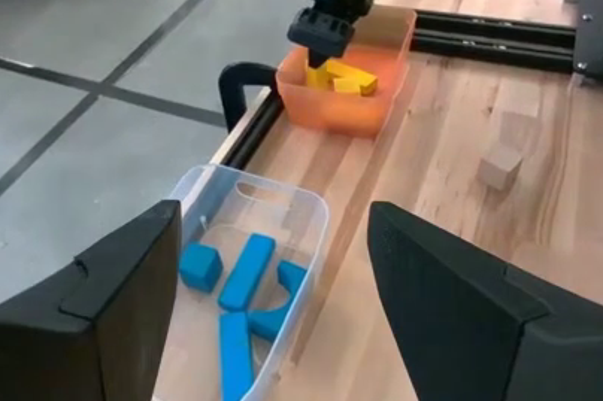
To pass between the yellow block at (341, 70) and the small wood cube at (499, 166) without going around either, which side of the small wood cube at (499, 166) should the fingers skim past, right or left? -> left
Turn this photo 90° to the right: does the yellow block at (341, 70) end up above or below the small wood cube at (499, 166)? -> above
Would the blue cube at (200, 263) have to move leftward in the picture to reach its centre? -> no
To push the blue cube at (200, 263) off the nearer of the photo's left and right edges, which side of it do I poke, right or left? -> right
